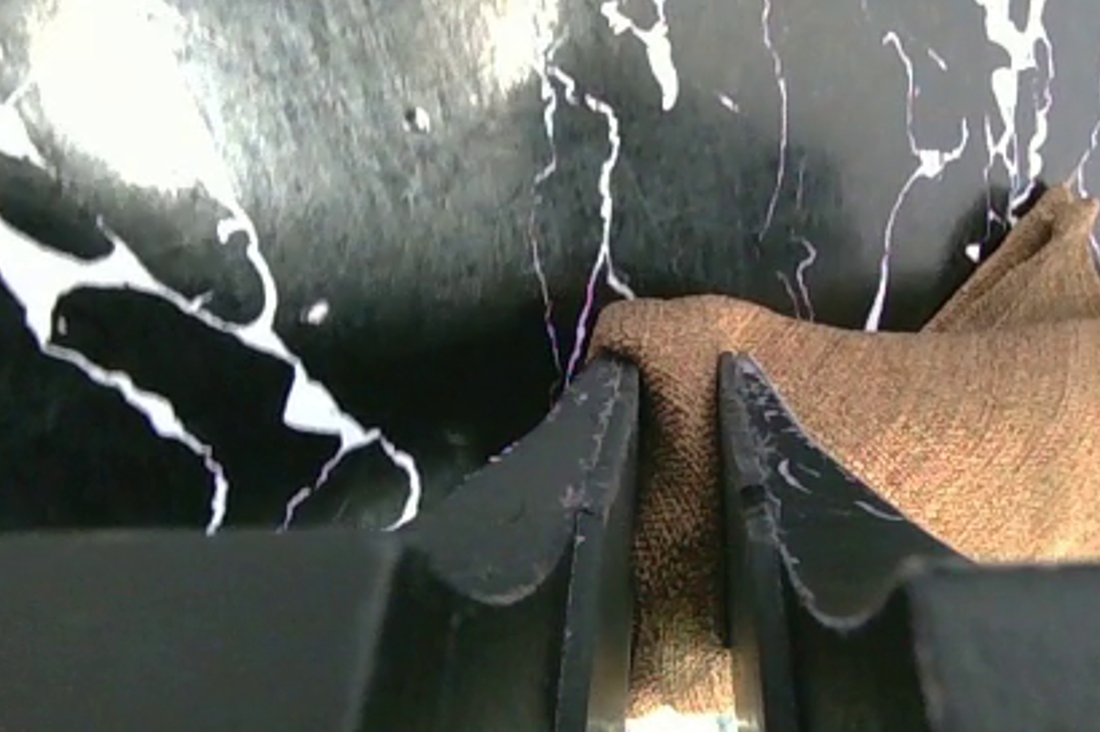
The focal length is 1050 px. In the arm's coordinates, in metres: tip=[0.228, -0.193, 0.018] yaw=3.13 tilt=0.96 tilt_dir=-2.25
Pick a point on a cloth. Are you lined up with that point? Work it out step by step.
Cloth: pixel (1045, 430)
Where the gripper would land, going straight down: (685, 375)
Offset right in the picture ≈ 0.062 m
Offset up in the picture ≈ -0.016 m
Picture right, in the arm's axes = (cos(yaw), sin(yaw)) = (cos(3.13), sin(3.13)) = (-1.000, 0.012)
Picture up, in the arm's axes = (-sin(yaw), cos(yaw)) = (-0.012, -1.000)
Move = offset right × picture right + offset up × picture up = 0.062 × (-1.000, 0.012) + (-0.016) × (-0.012, -1.000) = (-0.062, 0.017) m
Goal = tip + move = (0.228, -0.193) + (-0.062, 0.017) = (0.166, -0.176) m
Distance to move = √((-0.062)² + 0.017²) = 0.064 m
Lined up (within 0.02 m)? 0.064 ≥ 0.02, so no
